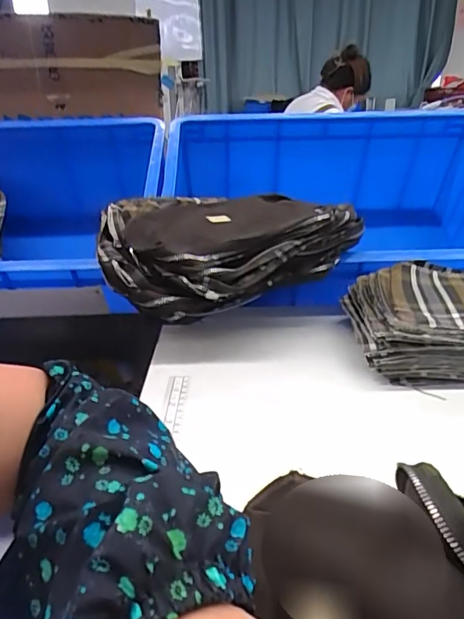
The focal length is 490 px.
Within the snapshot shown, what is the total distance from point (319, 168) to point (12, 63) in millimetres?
562

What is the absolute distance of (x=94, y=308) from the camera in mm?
643

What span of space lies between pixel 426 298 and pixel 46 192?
617 mm

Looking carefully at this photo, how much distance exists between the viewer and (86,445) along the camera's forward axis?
27.8cm

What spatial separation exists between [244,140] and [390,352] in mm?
508

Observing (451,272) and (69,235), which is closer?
(451,272)

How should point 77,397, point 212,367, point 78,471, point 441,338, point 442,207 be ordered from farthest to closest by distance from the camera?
point 442,207 > point 212,367 > point 441,338 > point 77,397 > point 78,471

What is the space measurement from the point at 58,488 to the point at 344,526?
0.162m

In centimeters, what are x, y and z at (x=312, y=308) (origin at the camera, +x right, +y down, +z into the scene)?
(10.5, -0.2, 64.0)

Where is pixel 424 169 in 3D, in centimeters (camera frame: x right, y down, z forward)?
(35.1, -25.4, 89.4)

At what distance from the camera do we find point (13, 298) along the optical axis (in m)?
0.624

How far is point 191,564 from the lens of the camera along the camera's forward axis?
0.205m

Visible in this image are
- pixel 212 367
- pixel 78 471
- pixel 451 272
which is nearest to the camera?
pixel 78 471

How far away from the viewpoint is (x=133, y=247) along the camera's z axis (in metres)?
0.532

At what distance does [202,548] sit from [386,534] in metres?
0.113

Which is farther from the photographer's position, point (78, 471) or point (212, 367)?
point (212, 367)

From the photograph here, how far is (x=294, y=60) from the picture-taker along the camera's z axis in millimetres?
2127

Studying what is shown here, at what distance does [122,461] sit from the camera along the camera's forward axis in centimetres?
27.4

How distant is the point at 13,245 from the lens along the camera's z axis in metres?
0.861

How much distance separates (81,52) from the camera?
2.785ft

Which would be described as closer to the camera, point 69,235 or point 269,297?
point 269,297

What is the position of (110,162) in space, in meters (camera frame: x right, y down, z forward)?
(-0.198, -0.240, 0.799)

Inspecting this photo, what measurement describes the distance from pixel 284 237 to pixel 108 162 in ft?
1.261
